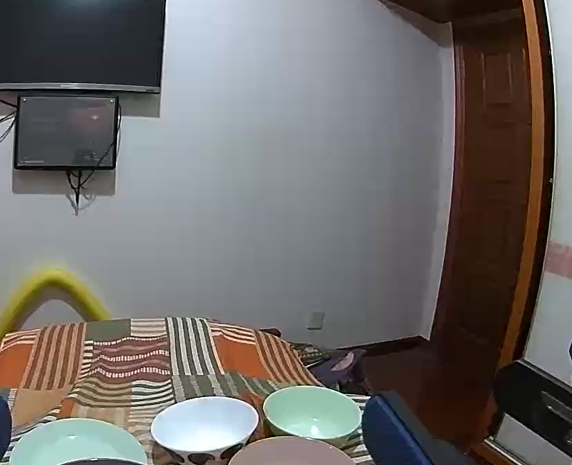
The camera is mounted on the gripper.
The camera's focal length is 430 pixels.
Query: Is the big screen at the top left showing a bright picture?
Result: No, it's dark.
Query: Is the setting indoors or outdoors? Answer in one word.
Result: Indoors
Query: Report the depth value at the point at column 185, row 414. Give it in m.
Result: 0.57 m
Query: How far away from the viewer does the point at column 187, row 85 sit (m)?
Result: 1.72 m
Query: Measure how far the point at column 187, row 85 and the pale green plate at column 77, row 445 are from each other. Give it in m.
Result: 1.55 m
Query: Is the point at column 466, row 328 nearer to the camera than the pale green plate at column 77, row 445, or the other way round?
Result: the pale green plate at column 77, row 445
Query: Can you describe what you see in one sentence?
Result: Several bowls and dishes sit by a striped, patterned cloth in a room with two wall-mounted screens, a pale wall and a brown wooden door.
